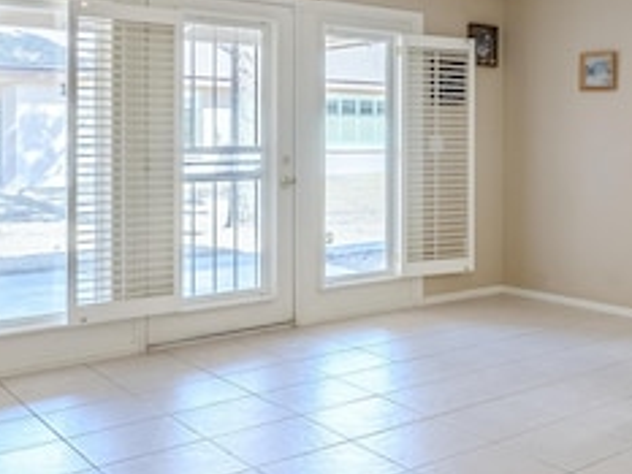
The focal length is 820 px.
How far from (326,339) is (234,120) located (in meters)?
1.48

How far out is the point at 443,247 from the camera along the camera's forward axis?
20.0 feet

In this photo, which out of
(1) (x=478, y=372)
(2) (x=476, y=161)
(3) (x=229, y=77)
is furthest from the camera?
(2) (x=476, y=161)

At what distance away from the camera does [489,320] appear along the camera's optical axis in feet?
18.2

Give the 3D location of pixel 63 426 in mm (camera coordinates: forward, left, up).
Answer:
(4009, 1021, -792)

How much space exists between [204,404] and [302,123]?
2.09 metres

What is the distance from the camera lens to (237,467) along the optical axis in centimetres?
339

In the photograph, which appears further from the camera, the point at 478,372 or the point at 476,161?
the point at 476,161

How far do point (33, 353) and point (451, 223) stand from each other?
9.19 feet

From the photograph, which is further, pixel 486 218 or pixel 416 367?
pixel 486 218

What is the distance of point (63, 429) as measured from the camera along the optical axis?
397 centimetres

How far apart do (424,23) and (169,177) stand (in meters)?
2.19

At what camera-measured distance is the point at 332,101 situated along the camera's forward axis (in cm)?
566

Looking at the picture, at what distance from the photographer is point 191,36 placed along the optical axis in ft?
16.7

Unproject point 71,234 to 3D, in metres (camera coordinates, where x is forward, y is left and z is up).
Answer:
(4.83, 1.23, 0.04)

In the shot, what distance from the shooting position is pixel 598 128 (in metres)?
5.53

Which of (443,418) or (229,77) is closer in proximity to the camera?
(443,418)

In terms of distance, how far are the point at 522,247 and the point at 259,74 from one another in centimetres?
248

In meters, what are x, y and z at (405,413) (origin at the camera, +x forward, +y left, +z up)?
(3.83, -0.43, -0.80)

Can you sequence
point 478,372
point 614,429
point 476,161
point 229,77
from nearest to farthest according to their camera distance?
1. point 614,429
2. point 478,372
3. point 229,77
4. point 476,161

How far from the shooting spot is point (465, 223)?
6172 millimetres

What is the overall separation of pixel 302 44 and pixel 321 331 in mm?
1882

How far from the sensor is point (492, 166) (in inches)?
250
